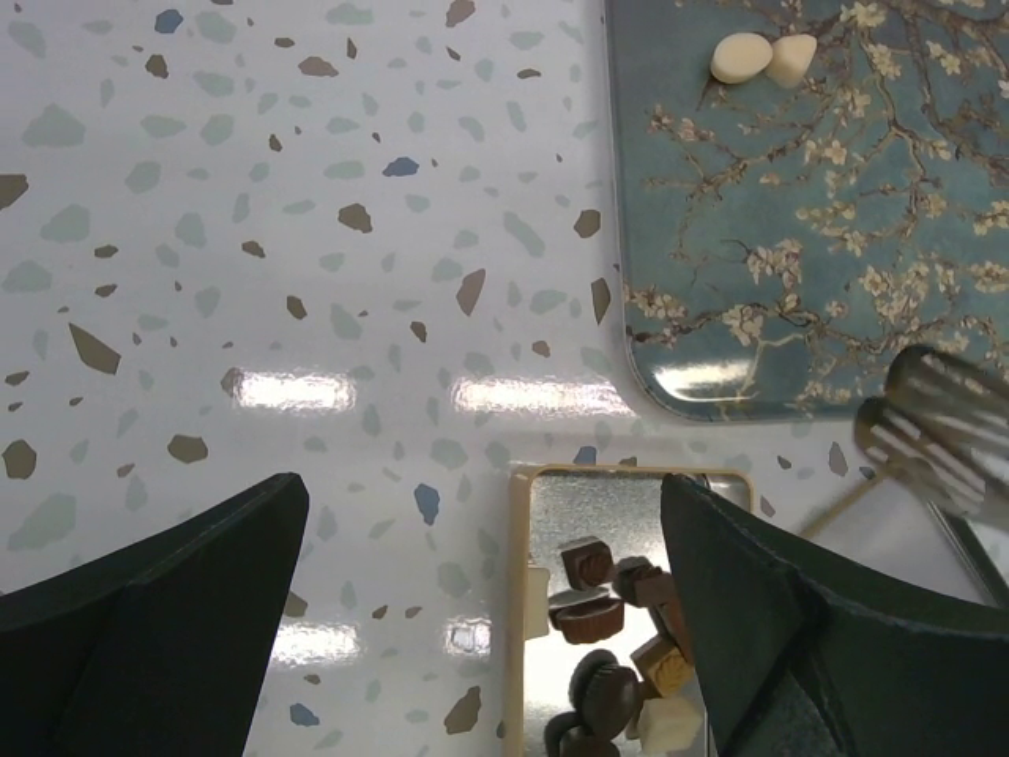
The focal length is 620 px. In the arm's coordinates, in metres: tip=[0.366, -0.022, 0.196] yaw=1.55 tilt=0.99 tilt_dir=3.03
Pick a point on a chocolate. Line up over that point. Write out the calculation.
Chocolate: pixel (593, 622)
Going straight down, the gripper lands at: (445, 477)
Offset right in the image ~ 0.073 m
Offset up in the image ~ -0.070 m
Image right, in the arm's axes = (cos(yaw), sin(yaw)) = (cos(1.55), sin(1.55)) = (0.021, 1.000)
Image up, in the arm's axes = (-sin(yaw), cos(yaw)) = (-1.000, 0.021)
Move = offset right * image right + offset up * image up = 0.073 * (0.021, 1.000) + (-0.070) * (-1.000, 0.021) = (0.072, 0.072) m
Goal = tip + move = (0.366, -0.022) + (0.072, 0.072) = (0.438, 0.050) m
Distance to move = sqrt(0.072**2 + 0.072**2) = 0.102 m
Lined up before moving (within 0.02 m)? 0.102 >= 0.02, so no
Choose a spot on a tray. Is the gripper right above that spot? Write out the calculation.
Tray: pixel (814, 227)
Going straight down, the gripper lands at: (445, 477)
Offset right in the image ~ 0.219 m
Offset up in the image ~ 0.152 m
Image right, in the arm's axes = (cos(yaw), sin(yaw)) = (cos(1.55), sin(1.55)) = (0.021, 1.000)
Image up, in the arm's axes = (-sin(yaw), cos(yaw)) = (-1.000, 0.021)
Move = offset right * image right + offset up * image up = 0.219 * (0.021, 1.000) + 0.152 * (-1.000, 0.021) = (-0.147, 0.222) m
Goal = tip + move = (0.366, -0.022) + (-0.147, 0.222) = (0.219, 0.200) m
Distance to move = sqrt((-0.147)**2 + 0.222**2) = 0.266 m
Lined up (within 0.02 m)? 0.266 >= 0.02, so no
